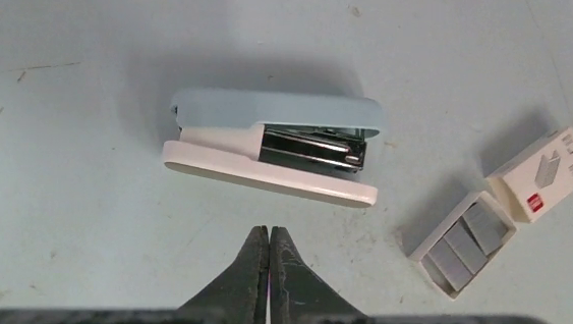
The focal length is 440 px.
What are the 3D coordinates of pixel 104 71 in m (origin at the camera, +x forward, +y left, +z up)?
(0.221, 0.092, 0.045)

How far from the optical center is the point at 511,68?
0.877 ft

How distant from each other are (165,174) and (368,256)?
0.377 feet

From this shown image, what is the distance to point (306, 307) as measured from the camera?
0.080m

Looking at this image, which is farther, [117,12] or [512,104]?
[512,104]

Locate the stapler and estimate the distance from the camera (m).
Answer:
(273, 148), 0.212 m

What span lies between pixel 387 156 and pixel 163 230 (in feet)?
0.413

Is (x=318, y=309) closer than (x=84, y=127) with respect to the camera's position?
Yes

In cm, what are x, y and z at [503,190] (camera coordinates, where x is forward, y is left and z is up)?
(24.3, -12.0, -1.6)

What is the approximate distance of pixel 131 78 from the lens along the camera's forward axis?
0.731 ft

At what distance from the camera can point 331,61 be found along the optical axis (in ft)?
0.805

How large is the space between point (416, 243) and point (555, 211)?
3.57 inches

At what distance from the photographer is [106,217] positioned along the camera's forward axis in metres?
0.210

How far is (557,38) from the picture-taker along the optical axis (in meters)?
0.277

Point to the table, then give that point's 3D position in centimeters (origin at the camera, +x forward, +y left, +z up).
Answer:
[45,61], at (21.6, 12.0, 5.0)

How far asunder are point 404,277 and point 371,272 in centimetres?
1.9

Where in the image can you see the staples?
(485,227)

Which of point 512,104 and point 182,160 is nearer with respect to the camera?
point 182,160

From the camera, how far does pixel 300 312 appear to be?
0.077m

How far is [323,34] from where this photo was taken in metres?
0.247
